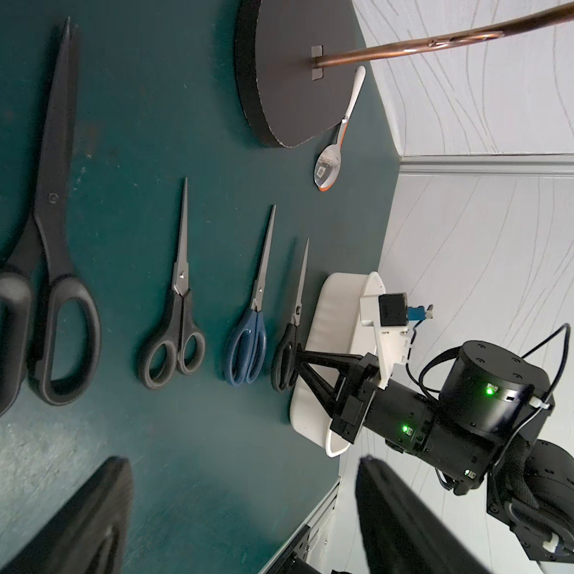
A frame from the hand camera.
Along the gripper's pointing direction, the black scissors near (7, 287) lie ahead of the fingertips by 6.8 cm.
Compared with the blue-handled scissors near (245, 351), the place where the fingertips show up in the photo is lower.
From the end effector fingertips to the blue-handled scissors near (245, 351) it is 22.8 cm.
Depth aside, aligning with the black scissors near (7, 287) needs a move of 10.4 cm to the left and 2.3 cm up.
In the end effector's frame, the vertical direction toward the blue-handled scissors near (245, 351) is down.
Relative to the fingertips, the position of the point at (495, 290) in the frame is higher.
